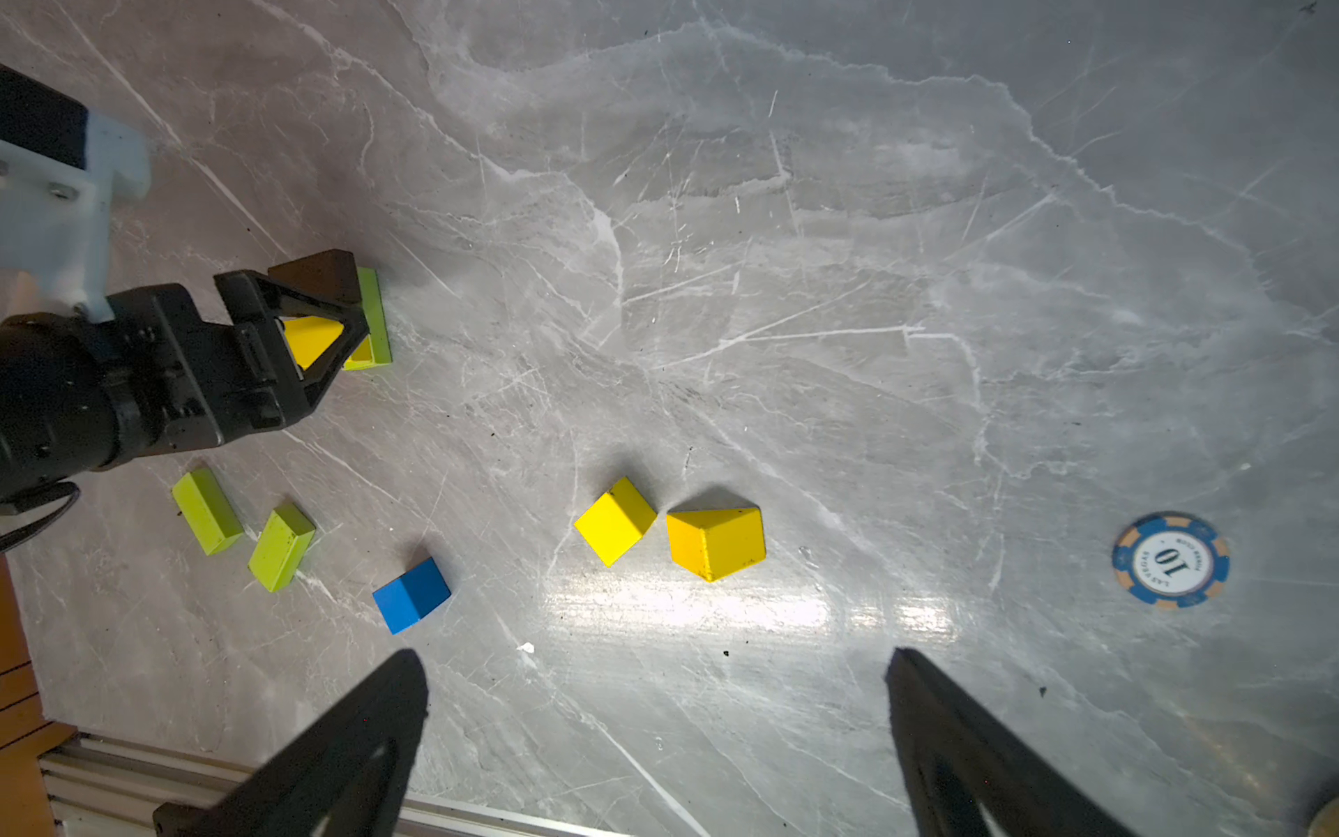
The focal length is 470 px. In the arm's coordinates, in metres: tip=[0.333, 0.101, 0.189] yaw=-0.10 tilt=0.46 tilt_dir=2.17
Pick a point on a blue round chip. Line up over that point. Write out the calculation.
Blue round chip: at (1169, 556)
Going straight down, the gripper lands at: (746, 465)
Error right in the picture ≈ 0.187 m
Error up in the picture ≈ -0.027 m
Picture right, in the arm's axes = (cos(yaw), sin(yaw)) = (cos(-0.10), sin(-0.10)) = (0.995, -0.100)
Picture up, in the arm's axes = (-sin(yaw), cos(yaw)) = (0.100, 0.995)
Move = error right * picture right + error up * picture up = 0.187 * (0.995, -0.100) + (-0.027) * (0.100, 0.995) = (0.183, -0.046) m
Target = tip + move = (0.333, 0.101) + (0.183, -0.046) = (0.516, 0.055) m
Distance to move = sqrt(0.183^2 + (-0.046)^2) = 0.189 m
Lined up to begin with (within 0.02 m)? 0.189 >= 0.02, so no
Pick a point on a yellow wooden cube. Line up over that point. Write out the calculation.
Yellow wooden cube: at (621, 518)
Going straight down, the gripper lands at: (746, 465)
Error right in the picture ≈ -0.064 m
Error up in the picture ≈ -0.025 m
Picture right, in the arm's axes = (cos(yaw), sin(yaw)) = (cos(-0.10), sin(-0.10)) = (0.995, -0.100)
Picture up, in the arm's axes = (-sin(yaw), cos(yaw)) = (0.100, 0.995)
Move = error right * picture right + error up * picture up = -0.064 * (0.995, -0.100) + (-0.025) * (0.100, 0.995) = (-0.066, -0.018) m
Target = tip + move = (0.333, 0.101) + (-0.066, -0.018) = (0.267, 0.083) m
Distance to move = sqrt((-0.066)^2 + (-0.018)^2) = 0.068 m
Lined up to begin with (within 0.02 m)? 0.068 >= 0.02, so no
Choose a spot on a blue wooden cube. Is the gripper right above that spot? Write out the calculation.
Blue wooden cube: at (411, 597)
Going straight down, the gripper lands at: (746, 465)
Error right in the picture ≈ -0.212 m
Error up in the picture ≈ -0.092 m
Picture right, in the arm's axes = (cos(yaw), sin(yaw)) = (cos(-0.10), sin(-0.10)) = (0.995, -0.100)
Picture up, in the arm's axes = (-sin(yaw), cos(yaw)) = (0.100, 0.995)
Move = error right * picture right + error up * picture up = -0.212 * (0.995, -0.100) + (-0.092) * (0.100, 0.995) = (-0.220, -0.070) m
Target = tip + move = (0.333, 0.101) + (-0.220, -0.070) = (0.113, 0.031) m
Distance to move = sqrt((-0.220)^2 + (-0.070)^2) = 0.231 m
Lined up (within 0.02 m)? 0.231 >= 0.02, so no
